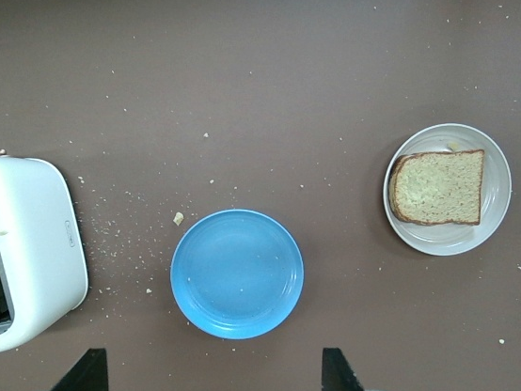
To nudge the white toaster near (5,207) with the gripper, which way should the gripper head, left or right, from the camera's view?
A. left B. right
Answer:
A
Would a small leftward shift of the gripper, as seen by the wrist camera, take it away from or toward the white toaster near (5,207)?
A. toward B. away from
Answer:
A
